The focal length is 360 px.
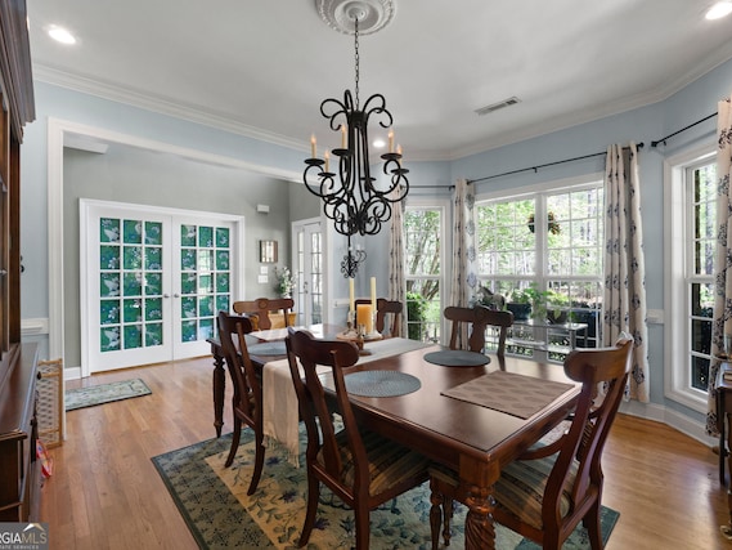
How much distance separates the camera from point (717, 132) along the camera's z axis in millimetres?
2334

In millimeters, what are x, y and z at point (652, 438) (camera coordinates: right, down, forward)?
(2142, 1218, 2627)

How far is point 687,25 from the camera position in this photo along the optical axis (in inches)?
83.0

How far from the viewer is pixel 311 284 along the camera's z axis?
6.31m

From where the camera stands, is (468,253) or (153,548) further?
(468,253)

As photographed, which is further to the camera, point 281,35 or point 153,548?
point 281,35

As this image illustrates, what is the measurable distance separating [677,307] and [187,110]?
4477 millimetres

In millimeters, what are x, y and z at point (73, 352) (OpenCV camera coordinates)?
(-3488, 925, 4466)

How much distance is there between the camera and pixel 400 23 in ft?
7.04

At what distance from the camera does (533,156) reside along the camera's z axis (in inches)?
145

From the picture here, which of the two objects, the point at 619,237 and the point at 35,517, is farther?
the point at 619,237

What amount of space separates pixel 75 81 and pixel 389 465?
3469 millimetres

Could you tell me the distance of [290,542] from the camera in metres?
1.68

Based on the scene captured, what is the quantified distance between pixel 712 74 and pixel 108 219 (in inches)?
244

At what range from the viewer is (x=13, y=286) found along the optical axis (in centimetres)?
203

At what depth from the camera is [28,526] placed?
3.54 ft

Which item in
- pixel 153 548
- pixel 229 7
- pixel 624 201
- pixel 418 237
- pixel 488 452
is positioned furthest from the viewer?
pixel 418 237

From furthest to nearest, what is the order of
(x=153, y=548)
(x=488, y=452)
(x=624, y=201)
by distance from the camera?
(x=624, y=201) → (x=153, y=548) → (x=488, y=452)

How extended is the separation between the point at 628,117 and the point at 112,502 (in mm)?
4614

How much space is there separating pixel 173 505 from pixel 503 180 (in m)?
3.92

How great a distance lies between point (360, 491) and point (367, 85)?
2.80 m

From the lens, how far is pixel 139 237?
4.96m

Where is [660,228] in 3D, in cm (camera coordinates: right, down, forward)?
(243, -38, 290)
